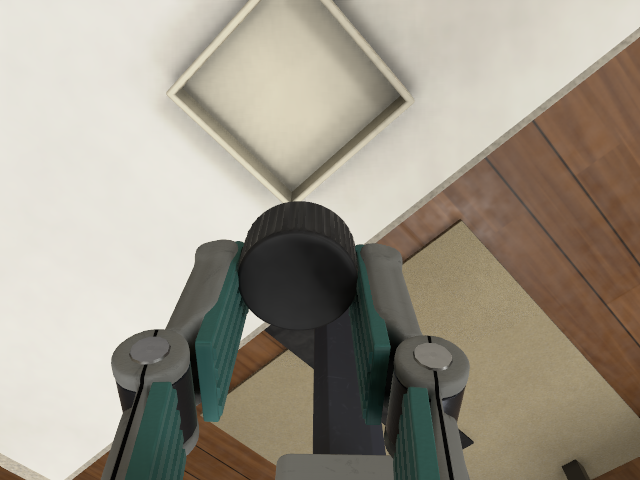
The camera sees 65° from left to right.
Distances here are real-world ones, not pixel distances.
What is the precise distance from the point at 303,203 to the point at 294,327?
34 millimetres

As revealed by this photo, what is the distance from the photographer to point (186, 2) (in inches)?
13.26

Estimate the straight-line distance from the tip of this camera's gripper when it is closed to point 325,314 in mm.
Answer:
8

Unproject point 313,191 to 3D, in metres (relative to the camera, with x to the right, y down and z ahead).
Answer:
(-0.005, -0.039, 0.405)

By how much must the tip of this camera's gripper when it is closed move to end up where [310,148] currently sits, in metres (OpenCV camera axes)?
(-0.001, -0.088, 0.247)

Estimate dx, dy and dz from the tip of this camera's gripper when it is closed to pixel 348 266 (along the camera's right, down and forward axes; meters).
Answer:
(0.013, -0.011, -0.007)

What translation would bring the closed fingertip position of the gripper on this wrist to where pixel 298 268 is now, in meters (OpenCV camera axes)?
(0.001, -0.011, -0.007)

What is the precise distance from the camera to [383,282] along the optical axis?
12.4 cm

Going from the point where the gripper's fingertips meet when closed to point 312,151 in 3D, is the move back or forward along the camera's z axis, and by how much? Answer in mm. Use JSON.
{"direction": "forward", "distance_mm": 248}

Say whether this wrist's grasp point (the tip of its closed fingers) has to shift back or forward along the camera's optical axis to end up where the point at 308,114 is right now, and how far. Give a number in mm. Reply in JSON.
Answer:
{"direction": "forward", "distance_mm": 234}

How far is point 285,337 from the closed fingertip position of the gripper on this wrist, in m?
1.445

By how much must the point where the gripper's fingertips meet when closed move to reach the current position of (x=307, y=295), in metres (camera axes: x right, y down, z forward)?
(0.003, -0.004, -0.003)

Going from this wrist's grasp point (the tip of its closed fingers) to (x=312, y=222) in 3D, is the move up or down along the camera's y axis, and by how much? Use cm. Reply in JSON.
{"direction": "up", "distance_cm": 2.3}

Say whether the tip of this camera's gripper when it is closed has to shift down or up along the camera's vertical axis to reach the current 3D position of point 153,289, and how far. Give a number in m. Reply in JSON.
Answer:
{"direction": "down", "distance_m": 0.026}

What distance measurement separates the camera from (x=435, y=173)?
0.397m

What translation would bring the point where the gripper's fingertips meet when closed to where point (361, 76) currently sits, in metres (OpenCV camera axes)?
(0.036, -0.135, 0.221)

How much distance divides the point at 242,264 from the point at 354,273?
1.13 inches

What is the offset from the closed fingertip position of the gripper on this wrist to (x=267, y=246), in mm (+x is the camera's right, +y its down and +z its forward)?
(-7, -17, -10)

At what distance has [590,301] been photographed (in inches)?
59.70

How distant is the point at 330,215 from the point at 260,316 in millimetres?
33
